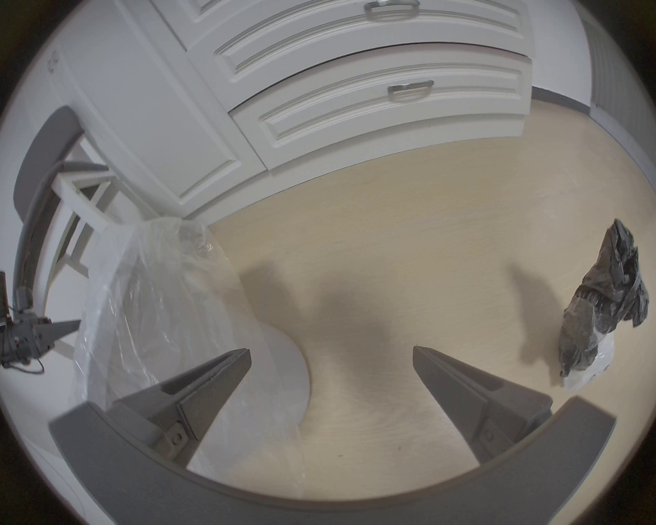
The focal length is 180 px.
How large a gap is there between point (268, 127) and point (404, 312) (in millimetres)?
469

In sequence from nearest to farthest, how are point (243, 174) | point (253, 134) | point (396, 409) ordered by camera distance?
point (396, 409) < point (253, 134) < point (243, 174)

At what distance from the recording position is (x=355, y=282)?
277mm

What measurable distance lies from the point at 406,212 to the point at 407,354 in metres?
0.241

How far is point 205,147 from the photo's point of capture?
35.3 cm

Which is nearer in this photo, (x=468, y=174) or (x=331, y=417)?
(x=331, y=417)

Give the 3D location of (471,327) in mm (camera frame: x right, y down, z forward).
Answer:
(184, 82, 181)

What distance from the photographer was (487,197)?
25.8 cm

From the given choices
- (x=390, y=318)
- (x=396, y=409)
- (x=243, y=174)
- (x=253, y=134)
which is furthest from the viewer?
(x=243, y=174)

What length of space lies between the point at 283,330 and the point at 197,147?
500mm

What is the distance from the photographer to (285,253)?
365mm

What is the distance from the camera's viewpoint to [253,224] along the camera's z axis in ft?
1.569

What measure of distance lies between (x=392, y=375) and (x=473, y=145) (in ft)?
1.876

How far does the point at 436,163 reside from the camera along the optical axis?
1.140 feet

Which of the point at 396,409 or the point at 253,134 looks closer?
the point at 396,409

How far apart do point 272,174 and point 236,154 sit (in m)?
0.113

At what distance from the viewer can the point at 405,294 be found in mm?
239

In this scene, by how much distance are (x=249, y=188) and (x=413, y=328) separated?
551 millimetres

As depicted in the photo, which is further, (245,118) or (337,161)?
(337,161)

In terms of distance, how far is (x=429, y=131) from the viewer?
352 mm

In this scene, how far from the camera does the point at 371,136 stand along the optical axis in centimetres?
37.8

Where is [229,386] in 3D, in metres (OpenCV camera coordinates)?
(-0.046, 0.058, 0.066)

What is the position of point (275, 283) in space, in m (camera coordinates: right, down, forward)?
(-0.101, 0.039, 0.334)
